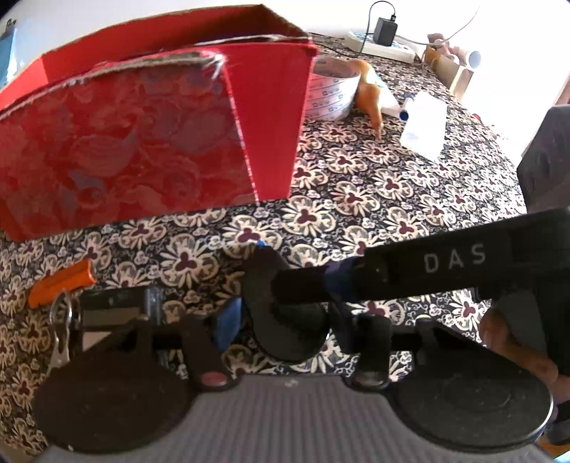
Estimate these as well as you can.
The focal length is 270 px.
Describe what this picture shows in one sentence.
A black gripper reaches toward a small dark rounded object on a table with a floral cloth, with a big red box and various small items around it.
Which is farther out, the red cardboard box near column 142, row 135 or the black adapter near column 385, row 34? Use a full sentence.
Out of the red cardboard box near column 142, row 135 and the black adapter near column 385, row 34, the one further from the camera is the black adapter.
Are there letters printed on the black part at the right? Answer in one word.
Yes
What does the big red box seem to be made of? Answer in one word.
Cardboard
